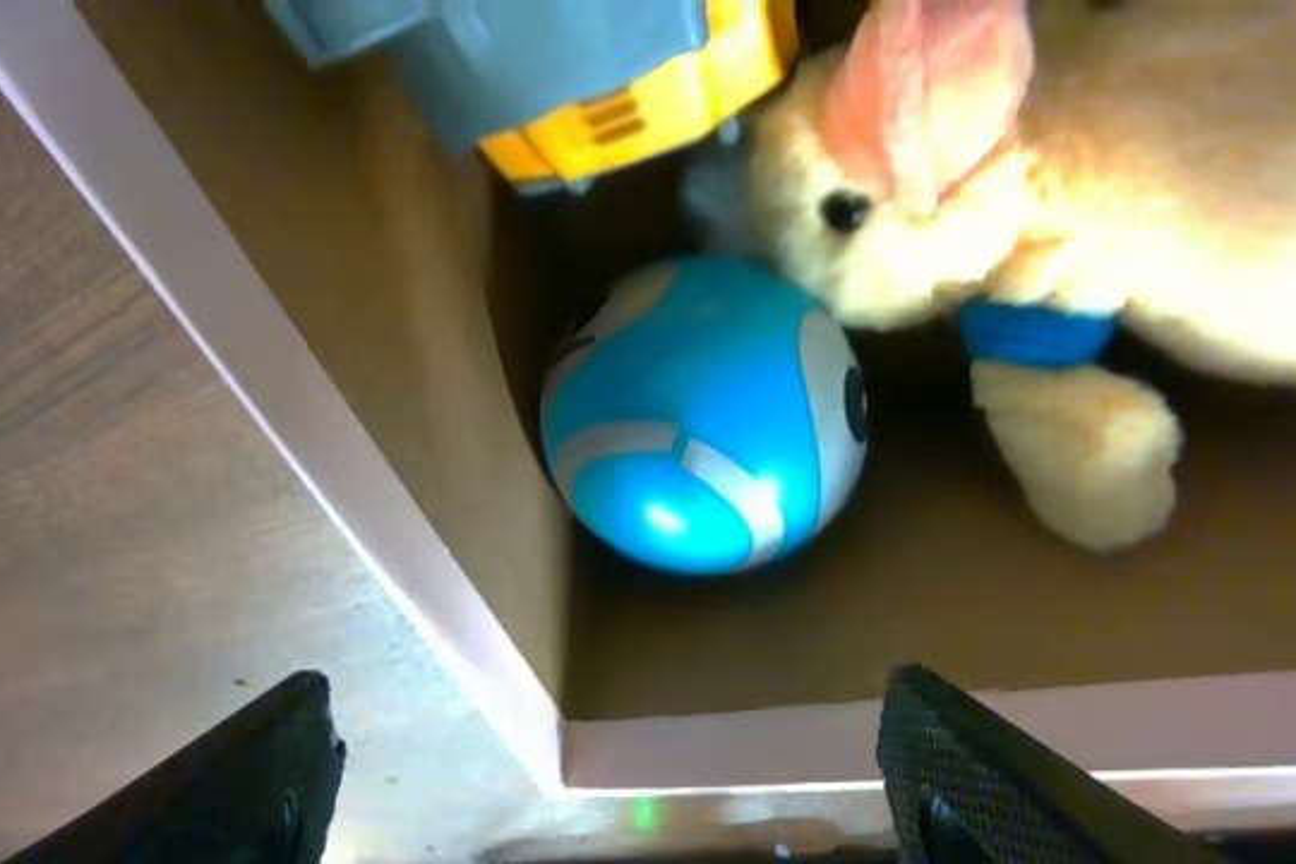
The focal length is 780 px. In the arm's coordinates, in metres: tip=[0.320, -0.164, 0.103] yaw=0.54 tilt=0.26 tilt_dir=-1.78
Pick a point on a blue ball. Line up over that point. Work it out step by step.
Blue ball: pixel (704, 416)
Going straight down, the gripper lands at: (655, 507)
Gap right in the picture ≈ 0.006 m
Gap up in the picture ≈ 0.014 m
Picture right, in the arm's axes = (cos(yaw), sin(yaw)) = (cos(0.54), sin(0.54)) = (0.858, 0.514)
Picture up, in the arm's axes = (-sin(yaw), cos(yaw)) = (-0.514, 0.858)
Move = gap right * picture right + gap up * picture up = 0.006 * (0.858, 0.514) + 0.014 * (-0.514, 0.858) = (-0.002, 0.015) m
Target = tip + move = (0.320, -0.164) + (-0.002, 0.015) = (0.318, -0.149) m
Length of the move = sqrt((-0.002)^2 + 0.015^2) = 0.015 m
Already lined up (within 0.02 m)? 0.015 < 0.02, so yes
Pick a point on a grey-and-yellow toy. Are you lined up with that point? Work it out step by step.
Grey-and-yellow toy: pixel (546, 75)
Going straight down, the gripper lands at: (655, 507)
Gap right in the picture ≈ -0.015 m
Gap up in the picture ≈ 0.063 m
Picture right, in the arm's axes = (cos(yaw), sin(yaw)) = (cos(0.54), sin(0.54)) = (0.858, 0.514)
Picture up, in the arm's axes = (-sin(yaw), cos(yaw)) = (-0.514, 0.858)
Move = gap right * picture right + gap up * picture up = -0.015 * (0.858, 0.514) + 0.063 * (-0.514, 0.858) = (-0.045, 0.046) m
Target = tip + move = (0.320, -0.164) + (-0.045, 0.046) = (0.275, -0.118) m
Length of the move = sqrt((-0.045)^2 + 0.046^2) = 0.064 m
Lined up (within 0.02 m)? 0.064 >= 0.02, so no
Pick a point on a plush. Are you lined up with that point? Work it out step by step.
Plush: pixel (1071, 193)
Going straight down, the gripper lands at: (655, 507)
Gap right in the picture ≈ 0.054 m
Gap up in the picture ≈ 0.046 m
Picture right, in the arm's axes = (cos(yaw), sin(yaw)) = (cos(0.54), sin(0.54)) = (0.858, 0.514)
Picture up, in the arm's axes = (-sin(yaw), cos(yaw)) = (-0.514, 0.858)
Move = gap right * picture right + gap up * picture up = 0.054 * (0.858, 0.514) + 0.046 * (-0.514, 0.858) = (0.023, 0.067) m
Target = tip + move = (0.320, -0.164) + (0.023, 0.067) = (0.343, -0.097) m
Length of the move = sqrt(0.023^2 + 0.067^2) = 0.071 m
Lined up (within 0.02 m)? 0.071 >= 0.02, so no
